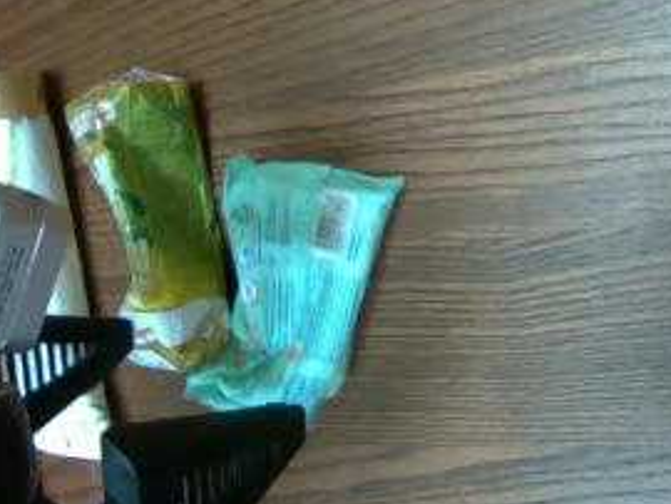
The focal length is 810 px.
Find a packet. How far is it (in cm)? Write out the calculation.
Pixel: (135, 127)
Opposite edges: (121, 76), (193, 365)
Size in pixels = √((193 − 121)² + (365 − 76)²) = 298 px
Real size ≈ 13.6 cm
Depth = focal length × real size / size in pixels = 810 × 13.6 / 298 = 37.0 cm
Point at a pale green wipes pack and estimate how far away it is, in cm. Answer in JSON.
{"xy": [306, 212], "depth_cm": 35.7}
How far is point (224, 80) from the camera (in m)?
0.403
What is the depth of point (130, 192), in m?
0.365
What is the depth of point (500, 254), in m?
0.348
